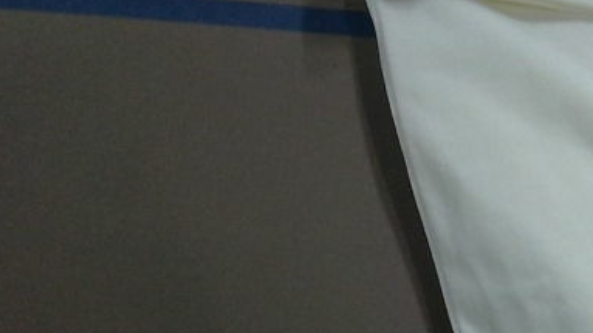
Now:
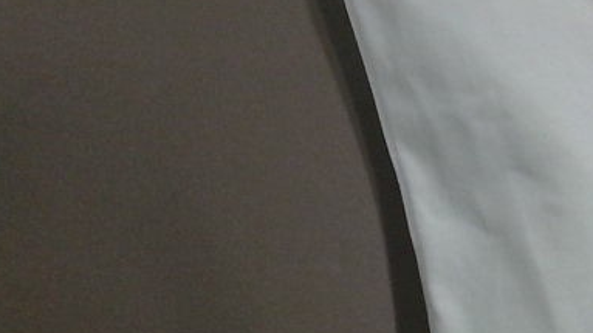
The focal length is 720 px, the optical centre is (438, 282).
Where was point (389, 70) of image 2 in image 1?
[452, 252]
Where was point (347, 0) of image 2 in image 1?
[414, 188]
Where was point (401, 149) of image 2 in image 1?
[462, 322]
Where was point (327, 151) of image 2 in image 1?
[397, 330]
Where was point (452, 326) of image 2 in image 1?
out of view
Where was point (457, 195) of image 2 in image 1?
out of view
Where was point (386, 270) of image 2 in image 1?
out of view
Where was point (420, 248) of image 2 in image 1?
out of view
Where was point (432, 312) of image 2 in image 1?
out of view
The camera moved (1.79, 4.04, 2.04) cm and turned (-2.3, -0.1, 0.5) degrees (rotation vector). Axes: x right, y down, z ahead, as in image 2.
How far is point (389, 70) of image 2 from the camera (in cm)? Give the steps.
In image 1: (452, 252)
Lens distortion: small
Corrected for the turn = (452, 252) rotated by (2.3, 0.1, -0.5) degrees = (453, 223)
Disparity in y = 223 − 70 = 153 px
Pixels from centre = 223 − 282 = -59 px
Depth = (focal length × move down − pixels from centre × move ahead) ÷ disparity = (720 × 4.04 − (-59) × 2.04) ÷ 153 = (2908.8 − (-120.36)) ÷ 153 = 3029.16 ÷ 153 = 19.8 cm
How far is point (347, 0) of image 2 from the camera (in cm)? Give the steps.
In image 1: (414, 188)
Lens distortion: small
Corrected for the turn = (414, 188) rotated by (2.3, 0.1, -0.5) degrees = (414, 159)
Disparity in y = 159 − 0 = 159 px
Pixels from centre = 159 − 282 = -123 px
Depth = (focal length × move down − pixels from centre × move ahead) ÷ disparity = (720 × 4.04 − (-123) × 2.04) ÷ 159 = (2908.8 − (-250.92)) ÷ 159 = 3159.72 ÷ 159 = 19.9 cm
